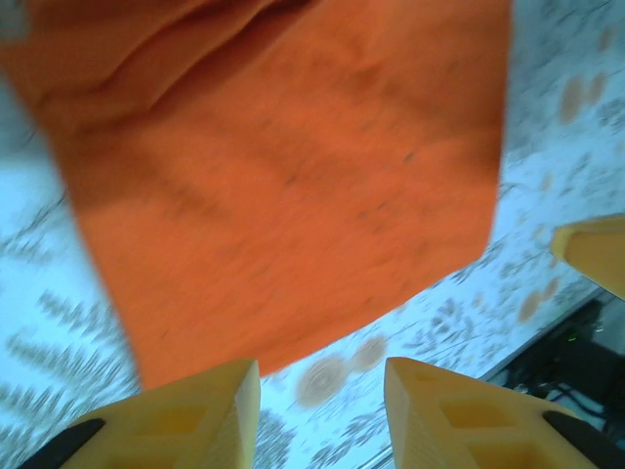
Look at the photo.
Prompt: How far is the orange t-shirt at (293, 177) from the end effector fingertips (m)? A rough figure will do.
Response: 0.10

